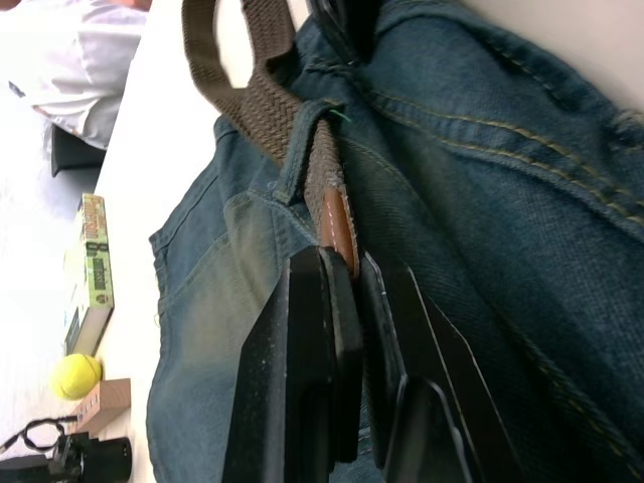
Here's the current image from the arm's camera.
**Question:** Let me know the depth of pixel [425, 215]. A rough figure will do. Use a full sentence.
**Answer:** From where the picture was taken, pixel [425, 215] is about 114 mm away.

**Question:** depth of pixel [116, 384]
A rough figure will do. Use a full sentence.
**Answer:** The camera sees pixel [116, 384] at a depth of 455 mm.

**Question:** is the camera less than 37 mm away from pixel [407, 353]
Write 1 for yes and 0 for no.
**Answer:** 0

